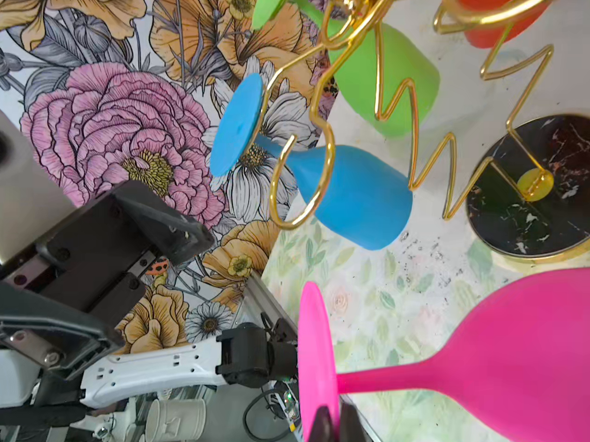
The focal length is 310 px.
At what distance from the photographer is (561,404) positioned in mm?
95

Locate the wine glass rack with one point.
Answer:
(585, 201)

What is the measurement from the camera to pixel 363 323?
0.474 meters

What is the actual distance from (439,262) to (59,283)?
1.263ft

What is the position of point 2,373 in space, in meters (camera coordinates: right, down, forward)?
(-0.285, 0.142, 0.339)

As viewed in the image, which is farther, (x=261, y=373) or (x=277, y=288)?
(x=277, y=288)

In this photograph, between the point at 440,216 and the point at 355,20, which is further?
the point at 440,216

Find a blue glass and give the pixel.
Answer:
(357, 201)

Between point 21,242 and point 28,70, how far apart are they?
513 mm

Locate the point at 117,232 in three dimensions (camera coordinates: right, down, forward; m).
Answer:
(-0.122, 0.009, 0.237)

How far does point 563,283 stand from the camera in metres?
0.114

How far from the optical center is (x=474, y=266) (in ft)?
1.158

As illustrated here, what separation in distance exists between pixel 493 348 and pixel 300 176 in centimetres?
19.0

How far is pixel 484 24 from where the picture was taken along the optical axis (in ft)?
0.269

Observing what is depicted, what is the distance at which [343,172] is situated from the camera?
0.863 ft

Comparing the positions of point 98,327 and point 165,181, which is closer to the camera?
point 98,327

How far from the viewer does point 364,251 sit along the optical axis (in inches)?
20.43

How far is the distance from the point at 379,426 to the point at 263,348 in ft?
0.665

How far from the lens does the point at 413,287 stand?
1.367 ft
